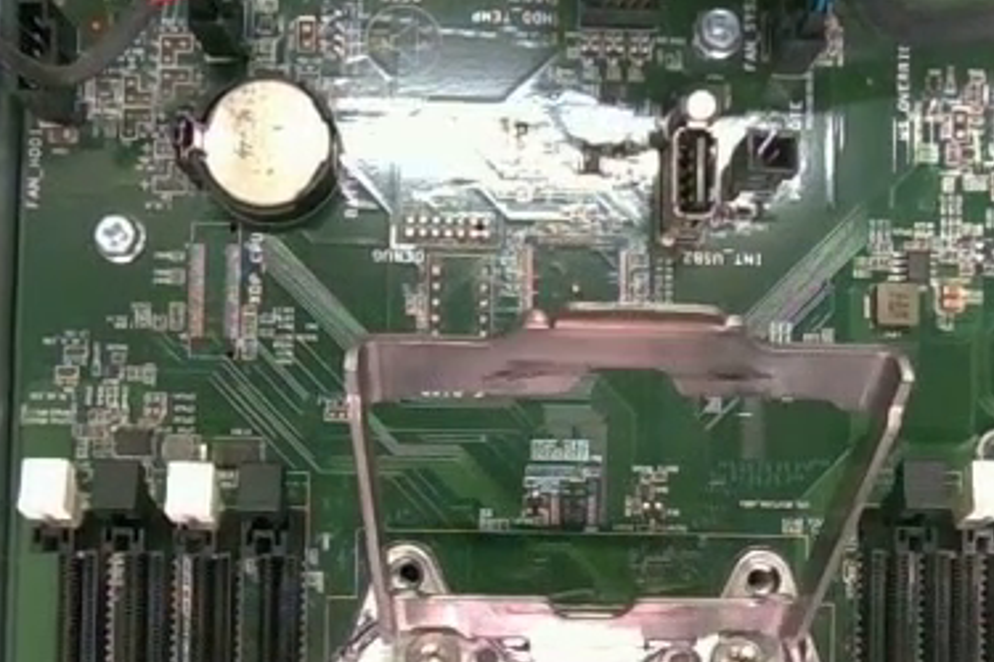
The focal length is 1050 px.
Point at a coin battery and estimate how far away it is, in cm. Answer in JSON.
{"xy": [266, 144], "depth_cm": 16.1}
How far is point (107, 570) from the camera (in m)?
0.161
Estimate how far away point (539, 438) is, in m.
0.167
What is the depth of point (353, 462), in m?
0.166
